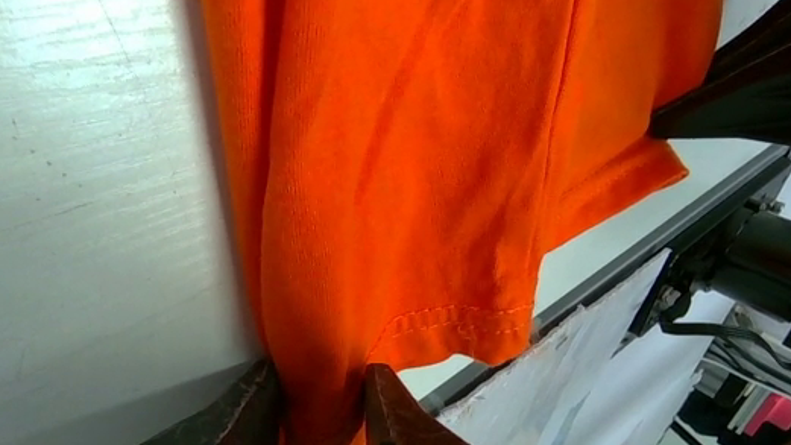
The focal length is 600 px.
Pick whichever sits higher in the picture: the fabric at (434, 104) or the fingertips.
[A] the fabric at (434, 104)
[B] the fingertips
[A] the fabric at (434, 104)
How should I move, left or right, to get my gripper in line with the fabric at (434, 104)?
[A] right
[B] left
[A] right
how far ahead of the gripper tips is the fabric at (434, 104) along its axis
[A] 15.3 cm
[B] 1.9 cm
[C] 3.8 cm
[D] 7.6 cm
[C] 3.8 cm
